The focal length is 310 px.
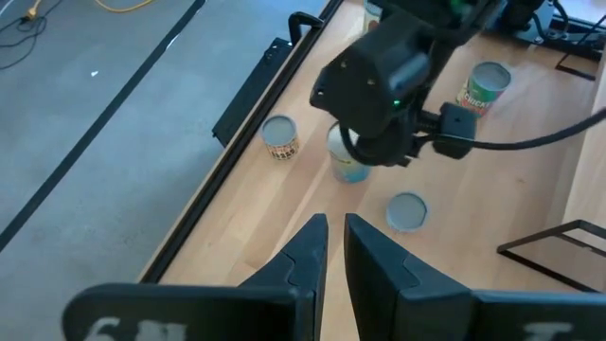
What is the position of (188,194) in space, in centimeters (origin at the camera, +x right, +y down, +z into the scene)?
(-55.2, 9.9, 144.2)

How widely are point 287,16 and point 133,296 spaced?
207.8cm

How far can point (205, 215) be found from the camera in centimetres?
55.5

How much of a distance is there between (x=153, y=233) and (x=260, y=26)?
4.332 feet

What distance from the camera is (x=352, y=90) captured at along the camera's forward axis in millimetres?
230

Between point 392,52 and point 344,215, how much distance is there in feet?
1.182

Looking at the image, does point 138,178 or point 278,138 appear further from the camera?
point 138,178

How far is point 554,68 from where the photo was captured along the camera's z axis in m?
0.607

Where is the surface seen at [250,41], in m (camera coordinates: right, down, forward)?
(-0.328, -0.782, 1.802)

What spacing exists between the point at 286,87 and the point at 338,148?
0.267 m

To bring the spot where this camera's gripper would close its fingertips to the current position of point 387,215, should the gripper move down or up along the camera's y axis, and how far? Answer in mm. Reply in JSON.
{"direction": "down", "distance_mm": 50}

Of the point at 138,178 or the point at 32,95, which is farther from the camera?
the point at 32,95

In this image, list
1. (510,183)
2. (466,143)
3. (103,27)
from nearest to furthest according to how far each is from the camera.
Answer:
(466,143), (510,183), (103,27)

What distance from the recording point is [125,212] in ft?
4.708

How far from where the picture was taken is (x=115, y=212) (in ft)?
4.723

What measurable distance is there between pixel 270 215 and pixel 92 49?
201.2cm

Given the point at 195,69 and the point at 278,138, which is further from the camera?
the point at 195,69

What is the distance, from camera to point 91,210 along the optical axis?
4.766 ft

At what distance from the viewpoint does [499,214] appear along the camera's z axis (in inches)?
20.08

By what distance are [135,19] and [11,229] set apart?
138.7 cm

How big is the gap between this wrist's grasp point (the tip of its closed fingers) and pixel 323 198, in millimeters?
440

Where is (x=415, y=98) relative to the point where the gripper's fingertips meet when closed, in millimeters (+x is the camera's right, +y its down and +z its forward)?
(90, -88, 170)

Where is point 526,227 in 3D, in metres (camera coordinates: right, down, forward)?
(0.363, 0.089, 0.498)

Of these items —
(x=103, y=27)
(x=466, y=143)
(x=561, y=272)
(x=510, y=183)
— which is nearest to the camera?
(x=466, y=143)

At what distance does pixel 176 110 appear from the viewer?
5.395 ft

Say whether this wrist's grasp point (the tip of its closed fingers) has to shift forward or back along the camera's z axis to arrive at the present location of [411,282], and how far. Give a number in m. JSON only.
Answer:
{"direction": "back", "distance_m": 0.049}

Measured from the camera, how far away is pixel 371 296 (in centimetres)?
7.3
